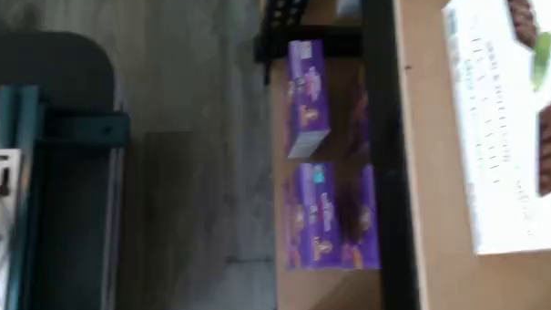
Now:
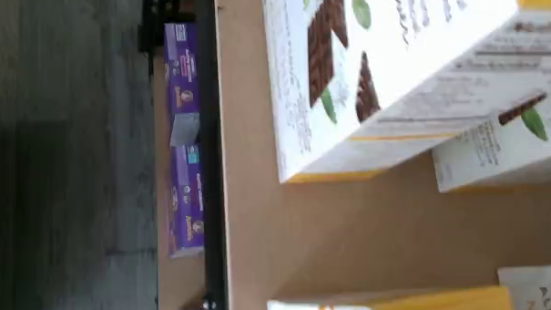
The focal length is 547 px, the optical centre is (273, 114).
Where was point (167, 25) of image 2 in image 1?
[291, 43]
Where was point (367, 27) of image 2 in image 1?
out of view
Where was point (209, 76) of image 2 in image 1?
[387, 131]
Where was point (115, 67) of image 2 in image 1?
[232, 79]
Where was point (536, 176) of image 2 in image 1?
out of view
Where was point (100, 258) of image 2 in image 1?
[221, 265]
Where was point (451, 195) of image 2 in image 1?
out of view
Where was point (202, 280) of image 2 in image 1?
[324, 295]
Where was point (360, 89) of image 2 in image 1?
out of view
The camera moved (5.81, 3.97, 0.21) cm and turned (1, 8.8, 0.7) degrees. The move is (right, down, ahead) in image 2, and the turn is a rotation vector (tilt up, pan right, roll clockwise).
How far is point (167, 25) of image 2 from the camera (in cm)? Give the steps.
Match in image 1: (291, 43)
Lens distortion: small
With the camera's turn undone = (291, 43) rotated by (-1, -8.8, -0.7) degrees = (206, 53)
Shift in x = 206 - 167 = 39 px
Pixels from centre = 206 - 273 = -67 px
Depth = (focal length × move right - pixels from centre × move ahead) / shift = (547 × 5.81 - (-67) × 0.21) / 39 = (3178.07 - (-14.07)) / 39 = 3192.14 / 39 = 81.8 cm
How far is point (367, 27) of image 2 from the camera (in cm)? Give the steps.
Match in image 1: out of view, so can't triangulate
Depth by eye ≈ 18.2 cm
